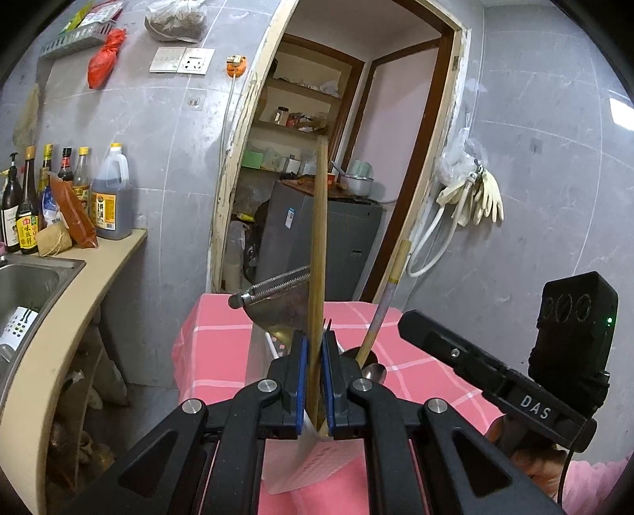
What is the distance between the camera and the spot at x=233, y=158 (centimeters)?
Around 59.5 centimeters.
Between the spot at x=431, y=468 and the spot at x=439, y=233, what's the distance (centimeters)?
Around 99.0 centimeters.
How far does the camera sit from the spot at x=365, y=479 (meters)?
Around 0.196 meters.
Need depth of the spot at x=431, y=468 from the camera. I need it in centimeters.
Around 4.7 centimeters.
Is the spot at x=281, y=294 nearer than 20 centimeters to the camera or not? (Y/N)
Y.
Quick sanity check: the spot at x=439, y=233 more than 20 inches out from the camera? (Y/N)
Y.
